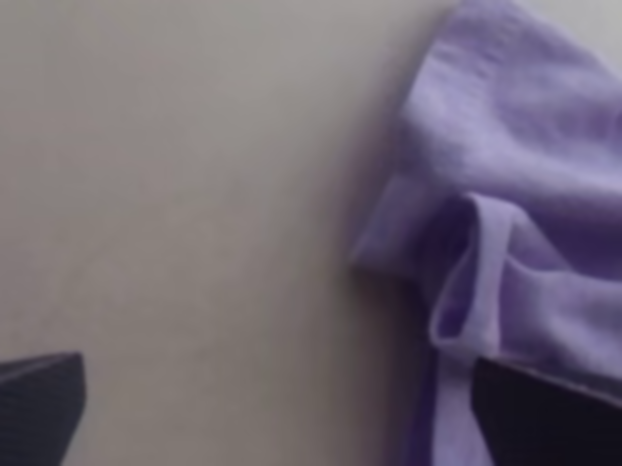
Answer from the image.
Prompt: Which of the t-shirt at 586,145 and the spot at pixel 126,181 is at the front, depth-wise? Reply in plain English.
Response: Looks like the spot at pixel 126,181.

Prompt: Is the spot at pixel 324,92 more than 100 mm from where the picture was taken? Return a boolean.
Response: True

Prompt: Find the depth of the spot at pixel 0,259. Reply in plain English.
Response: Maybe 152 mm.

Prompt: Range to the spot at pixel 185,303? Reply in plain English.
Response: Roughly 167 mm from the viewpoint.

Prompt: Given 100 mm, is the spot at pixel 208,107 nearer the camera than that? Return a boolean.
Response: False

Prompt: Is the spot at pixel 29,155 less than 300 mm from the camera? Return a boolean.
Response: True

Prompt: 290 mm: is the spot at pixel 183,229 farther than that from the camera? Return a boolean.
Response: False

